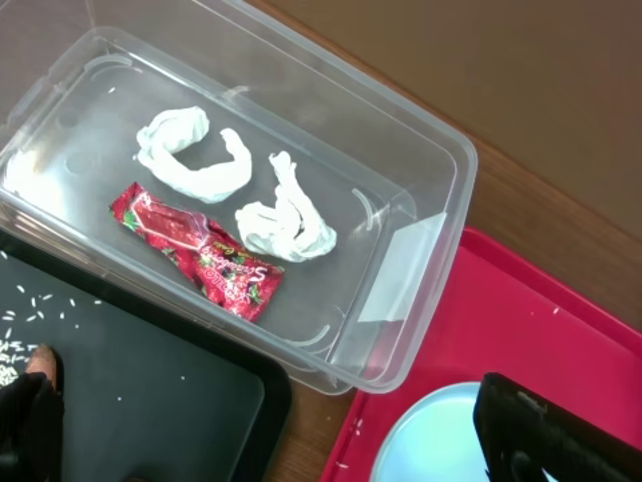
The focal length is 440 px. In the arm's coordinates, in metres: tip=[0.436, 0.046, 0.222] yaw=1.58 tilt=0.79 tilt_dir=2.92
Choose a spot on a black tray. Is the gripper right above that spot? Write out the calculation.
Black tray: at (179, 396)
Where the gripper would land: (193, 385)
Offset right in the image ~ -0.009 m
Offset up in the image ~ -0.008 m
Image right, in the arm's axes = (cos(yaw), sin(yaw)) = (cos(1.58), sin(1.58)) = (-0.009, 1.000)
Image up, in the arm's axes = (-sin(yaw), cos(yaw)) = (-1.000, -0.009)
Move = offset right * image right + offset up * image up = -0.009 * (-0.009, 1.000) + (-0.008) * (-1.000, -0.009) = (0.008, -0.009) m
Target = tip + move = (0.436, 0.046) + (0.008, -0.009) = (0.444, 0.037) m
Distance to move = sqrt(0.008**2 + (-0.009)**2) = 0.012 m
Lined up (within 0.02 m)? 0.012 < 0.02, so yes
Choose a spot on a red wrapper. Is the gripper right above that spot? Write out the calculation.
Red wrapper: at (230, 275)
Where the gripper would land: (193, 385)
Offset right in the image ~ 0.022 m
Offset up in the image ~ 0.079 m
Image right, in the arm's axes = (cos(yaw), sin(yaw)) = (cos(1.58), sin(1.58)) = (-0.009, 1.000)
Image up, in the arm's axes = (-sin(yaw), cos(yaw)) = (-1.000, -0.009)
Move = offset right * image right + offset up * image up = 0.022 * (-0.009, 1.000) + 0.079 * (-1.000, -0.009) = (-0.079, 0.021) m
Target = tip + move = (0.436, 0.046) + (-0.079, 0.021) = (0.357, 0.067) m
Distance to move = sqrt((-0.079)**2 + 0.021**2) = 0.082 m
Lined up (within 0.02 m)? 0.082 >= 0.02, so no
